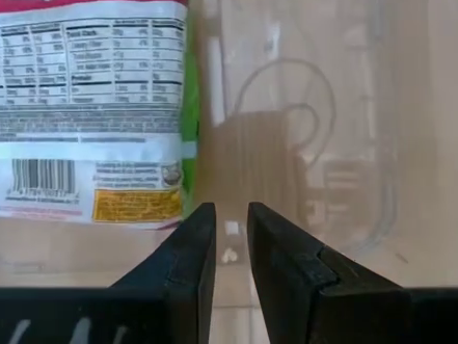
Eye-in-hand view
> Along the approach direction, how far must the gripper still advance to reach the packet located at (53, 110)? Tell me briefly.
Something like 1.5 inches.
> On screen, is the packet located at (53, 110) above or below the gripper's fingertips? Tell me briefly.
The packet located at (53, 110) appears above the gripper's fingertips in the shot.
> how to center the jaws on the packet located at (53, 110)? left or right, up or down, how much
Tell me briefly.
About 2.9 inches left and 1.1 inches up.
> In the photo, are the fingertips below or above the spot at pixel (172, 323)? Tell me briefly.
The fingertips appear above the spot at pixel (172, 323) in the photo.
